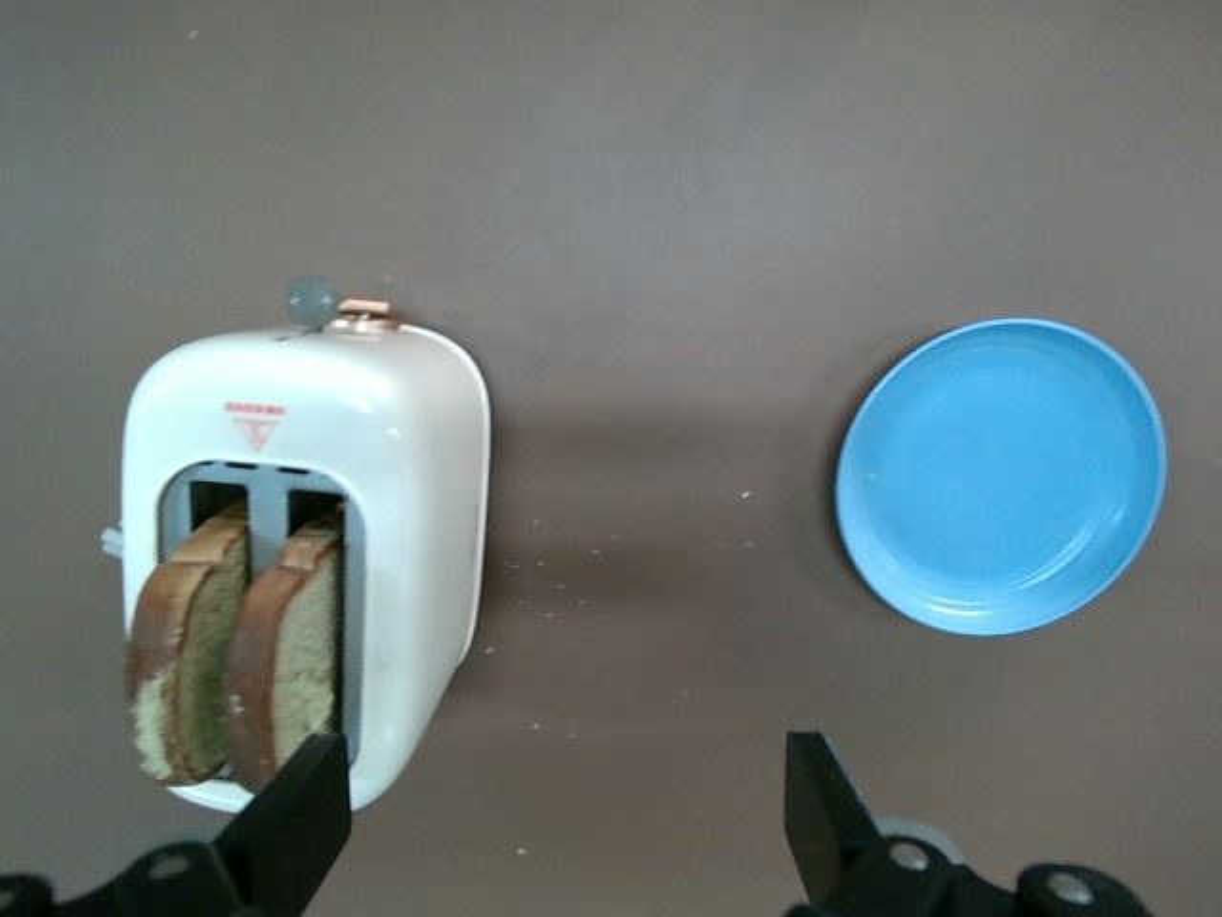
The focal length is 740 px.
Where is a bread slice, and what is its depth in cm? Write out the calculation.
Location: (188, 602)
Opposite edges: (165, 784), (199, 526)
Size in pixels = sqrt((199 - 165)^2 + (784 - 526)^2) = 260 px
Real size: about 10.1 cm
Distance from the camera = focal length * real size / size in pixels = 740 * 10.1 / 260 = 28.7 cm
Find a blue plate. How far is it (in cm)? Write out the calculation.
Location: (1003, 469)
Opposite edges: (837, 476), (1163, 476)
Size in pixels = 1163 - 837 = 326 px
Real size: about 19.8 cm
Distance from the camera = focal length * real size / size in pixels = 740 * 19.8 / 326 = 44.9 cm
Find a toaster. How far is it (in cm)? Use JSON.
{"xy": [350, 409], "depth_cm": 29.8}
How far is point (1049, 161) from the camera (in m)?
0.432
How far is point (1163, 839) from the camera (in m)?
0.528
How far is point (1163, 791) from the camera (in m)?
0.520
